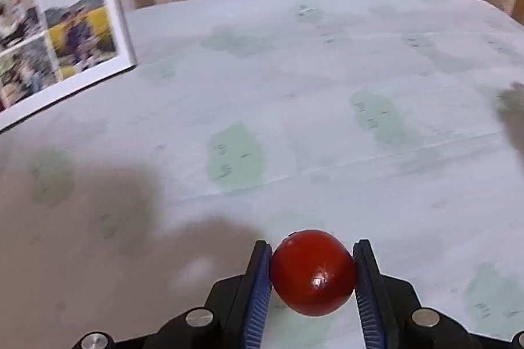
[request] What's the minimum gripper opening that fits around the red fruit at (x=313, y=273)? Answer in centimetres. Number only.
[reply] 2.9
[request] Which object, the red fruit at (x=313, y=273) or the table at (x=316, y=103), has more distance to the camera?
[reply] table
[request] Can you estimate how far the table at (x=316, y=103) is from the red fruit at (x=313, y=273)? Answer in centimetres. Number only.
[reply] 21.3
